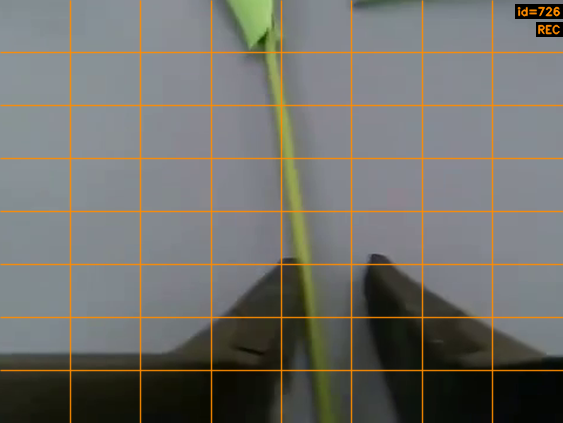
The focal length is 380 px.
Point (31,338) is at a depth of 8.7 centimeters.
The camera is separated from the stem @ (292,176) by 10.4 centimeters.
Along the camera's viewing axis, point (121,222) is 10.1 centimeters out.
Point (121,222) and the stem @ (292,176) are 4.7 centimeters apart.
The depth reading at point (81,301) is 8.8 centimeters.
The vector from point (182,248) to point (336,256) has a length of 4.0 centimeters.
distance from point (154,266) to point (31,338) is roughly 3.1 centimeters
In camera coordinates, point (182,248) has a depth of 9.9 centimeters.
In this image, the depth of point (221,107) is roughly 11.2 centimeters.
